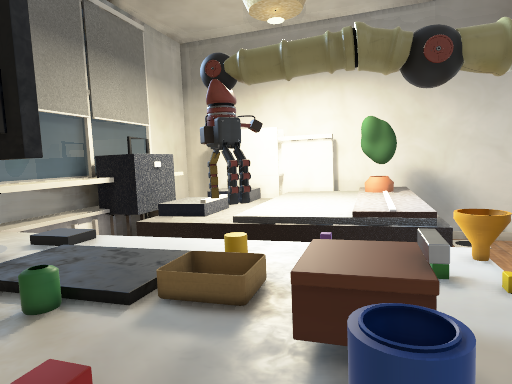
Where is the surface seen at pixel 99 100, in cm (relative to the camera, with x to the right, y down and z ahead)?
(-142.8, -83.5, 312.8)

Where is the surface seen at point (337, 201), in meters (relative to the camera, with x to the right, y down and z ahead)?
(0.739, 0.086, 3.108)

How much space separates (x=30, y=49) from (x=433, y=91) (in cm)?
405.2

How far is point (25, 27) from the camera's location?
666 millimetres

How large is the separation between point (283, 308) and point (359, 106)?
393.1 centimetres

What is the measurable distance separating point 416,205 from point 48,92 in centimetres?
285.4

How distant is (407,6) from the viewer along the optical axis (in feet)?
12.511

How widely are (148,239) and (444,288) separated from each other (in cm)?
80.3

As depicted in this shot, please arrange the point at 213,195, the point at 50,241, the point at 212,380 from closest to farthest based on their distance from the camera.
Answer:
the point at 212,380 → the point at 213,195 → the point at 50,241

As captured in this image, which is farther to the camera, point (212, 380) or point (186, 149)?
point (186, 149)

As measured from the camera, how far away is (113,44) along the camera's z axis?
3.309 meters

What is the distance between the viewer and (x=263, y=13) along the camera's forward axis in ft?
9.313

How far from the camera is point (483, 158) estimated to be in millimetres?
3729

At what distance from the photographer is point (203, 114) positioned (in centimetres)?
471.4

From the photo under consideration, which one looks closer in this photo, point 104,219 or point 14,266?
point 14,266

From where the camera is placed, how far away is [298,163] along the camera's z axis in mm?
4187

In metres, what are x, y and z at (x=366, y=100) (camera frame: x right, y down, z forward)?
(1.303, -1.079, 4.042)

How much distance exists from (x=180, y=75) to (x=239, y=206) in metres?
2.348

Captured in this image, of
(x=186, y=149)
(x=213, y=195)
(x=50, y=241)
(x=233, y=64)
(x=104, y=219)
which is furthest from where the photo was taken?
(x=186, y=149)

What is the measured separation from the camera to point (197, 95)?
4.714m

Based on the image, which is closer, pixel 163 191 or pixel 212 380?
pixel 212 380

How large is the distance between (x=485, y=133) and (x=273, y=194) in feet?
7.846

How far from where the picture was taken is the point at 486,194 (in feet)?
12.313
